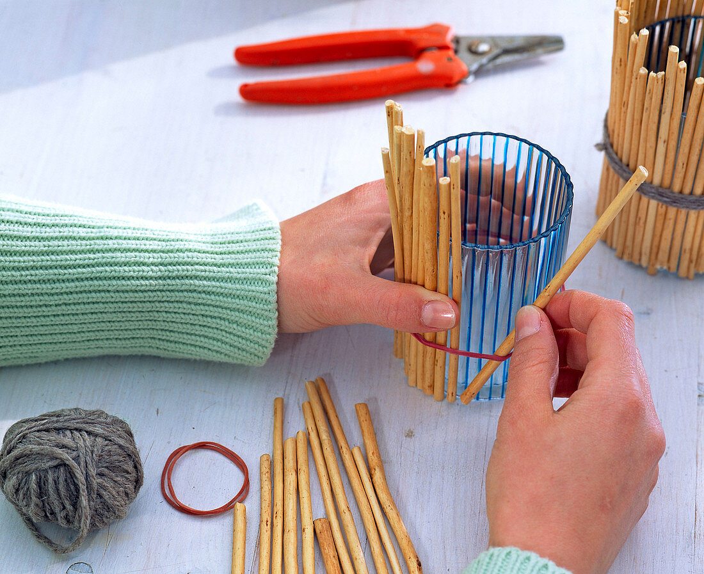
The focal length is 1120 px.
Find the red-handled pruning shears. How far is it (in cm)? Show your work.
Location: (386, 80)
Edges: (240, 86), (561, 43)
Span in the image = sqrt((561 - 240)**2 + (86 - 43)**2) = 324 px
Physical span ~ 18.9 cm
Depth = focal length * physical span / span in the image = 1120 * 18.9 / 324 = 65.3 cm
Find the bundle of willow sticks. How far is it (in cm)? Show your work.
Location: (424, 246)
Edges: (394, 102), (438, 400)
Span in the image = sqrt((438 - 394)**2 + (400 - 102)**2) = 301 px
Physical span ~ 11.7 cm
Depth = focal length * physical span / span in the image = 1120 * 11.7 / 301 = 43.5 cm
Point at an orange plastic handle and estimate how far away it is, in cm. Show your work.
Location: (364, 81)
Edges: (244, 98), (465, 68)
Span in the image = sqrt((465 - 244)**2 + (98 - 68)**2) = 223 px
Physical span ~ 12.9 cm
Depth = focal length * physical span / span in the image = 1120 * 12.9 / 223 = 64.8 cm
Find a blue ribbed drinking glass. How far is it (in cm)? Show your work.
Location: (504, 237)
Edges: (491, 398), (512, 135)
Span in the image = sqrt((512 - 491)**2 + (398 - 135)**2) = 264 px
Physical span ~ 11.3 cm
Depth = focal length * physical span / span in the image = 1120 * 11.3 / 264 = 47.9 cm
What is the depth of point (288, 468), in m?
0.476
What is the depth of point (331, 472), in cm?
47.4
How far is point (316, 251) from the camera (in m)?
0.505
